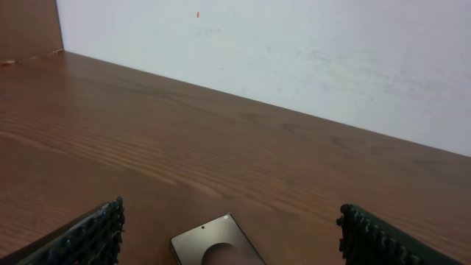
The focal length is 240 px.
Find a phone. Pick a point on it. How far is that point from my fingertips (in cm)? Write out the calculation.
Where the fingertips would meet: pixel (234, 217), depth ≈ 9.5 cm
Phone: pixel (215, 244), depth ≈ 25.2 cm
Ahead = object depth - fingertip depth = 25.2 - 9.5 = 15.7 cm
Right of the fingertips ≈ -2.2 cm
Down from the fingertips ≈ 8.3 cm
Distance = √(ahead² + right² + down²) = √(15.7² + (-2.2)² + 8.3²) = 17.9 cm
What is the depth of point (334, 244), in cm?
29.6
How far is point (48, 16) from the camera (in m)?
0.545
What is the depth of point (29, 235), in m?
0.227
